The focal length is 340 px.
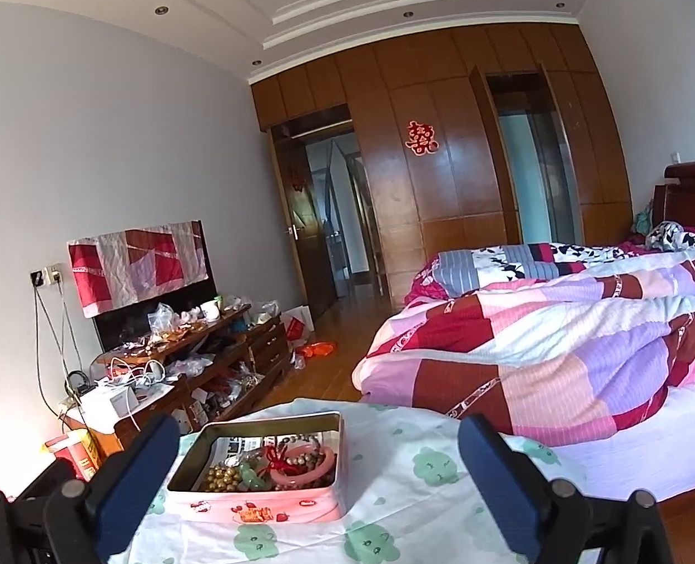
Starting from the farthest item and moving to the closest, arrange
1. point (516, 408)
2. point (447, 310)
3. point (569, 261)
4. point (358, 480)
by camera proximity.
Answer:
point (569, 261) → point (447, 310) → point (516, 408) → point (358, 480)

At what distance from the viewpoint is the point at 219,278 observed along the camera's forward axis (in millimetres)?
2267

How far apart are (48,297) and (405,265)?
2.794 meters

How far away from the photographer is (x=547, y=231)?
10.730 ft

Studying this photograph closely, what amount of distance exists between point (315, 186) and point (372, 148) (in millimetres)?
1429

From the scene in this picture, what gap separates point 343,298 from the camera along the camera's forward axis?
423.3 centimetres

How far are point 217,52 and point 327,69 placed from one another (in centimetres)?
106.9

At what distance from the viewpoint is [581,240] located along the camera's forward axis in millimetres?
2500

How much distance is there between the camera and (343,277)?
4.481m

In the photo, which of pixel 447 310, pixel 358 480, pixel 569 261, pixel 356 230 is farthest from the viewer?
pixel 356 230

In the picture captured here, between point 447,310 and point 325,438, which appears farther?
point 447,310

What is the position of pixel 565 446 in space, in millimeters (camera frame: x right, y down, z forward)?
(393, 270, 456)

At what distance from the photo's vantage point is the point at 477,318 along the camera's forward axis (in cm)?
83.9

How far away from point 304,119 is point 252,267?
1694 millimetres

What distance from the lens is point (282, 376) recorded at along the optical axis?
211.2 cm

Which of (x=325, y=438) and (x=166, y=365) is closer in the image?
(x=325, y=438)

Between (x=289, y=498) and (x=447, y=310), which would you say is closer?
(x=289, y=498)

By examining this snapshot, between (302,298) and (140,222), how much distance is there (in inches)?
76.23

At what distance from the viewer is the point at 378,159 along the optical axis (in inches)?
118.14

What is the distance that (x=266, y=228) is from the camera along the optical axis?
2.992 metres

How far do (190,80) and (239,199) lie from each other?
1142 millimetres

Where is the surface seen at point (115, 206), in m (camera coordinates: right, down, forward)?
(-1.250, -0.454, 1.526)

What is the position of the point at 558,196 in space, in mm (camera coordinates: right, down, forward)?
(2157, -919, 2925)
